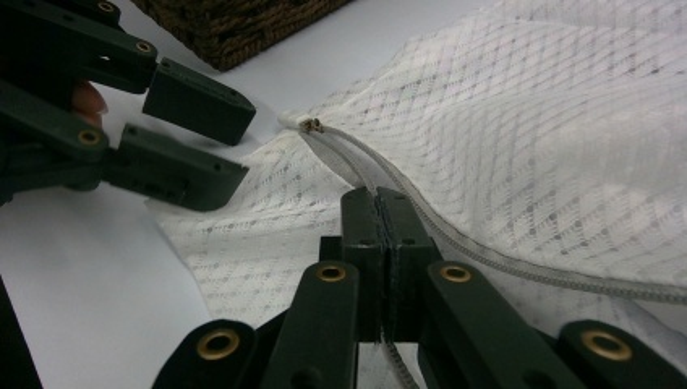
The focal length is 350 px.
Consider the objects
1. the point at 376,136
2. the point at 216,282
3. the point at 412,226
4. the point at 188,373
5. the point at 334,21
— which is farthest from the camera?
the point at 334,21

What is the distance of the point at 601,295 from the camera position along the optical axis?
86 mm

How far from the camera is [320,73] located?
18.4 cm

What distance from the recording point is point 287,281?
0.347 feet

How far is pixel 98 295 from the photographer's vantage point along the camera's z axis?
12.8cm

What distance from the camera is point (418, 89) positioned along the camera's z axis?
0.523ft

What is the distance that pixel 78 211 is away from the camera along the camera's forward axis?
147 millimetres

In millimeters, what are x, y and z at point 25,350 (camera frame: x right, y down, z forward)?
(-107, 53, 119)

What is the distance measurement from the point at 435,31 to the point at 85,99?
0.169m

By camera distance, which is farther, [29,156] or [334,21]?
[334,21]

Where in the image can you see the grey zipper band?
(452, 243)

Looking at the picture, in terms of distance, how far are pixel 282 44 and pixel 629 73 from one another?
0.561 feet

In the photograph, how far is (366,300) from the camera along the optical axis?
77mm

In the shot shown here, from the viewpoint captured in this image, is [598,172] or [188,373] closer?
[188,373]

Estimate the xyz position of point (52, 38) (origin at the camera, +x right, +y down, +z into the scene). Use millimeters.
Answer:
(-99, -53, 119)

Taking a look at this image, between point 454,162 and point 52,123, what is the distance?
12.3 cm

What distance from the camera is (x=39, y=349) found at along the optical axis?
0.389ft

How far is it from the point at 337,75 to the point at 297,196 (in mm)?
85
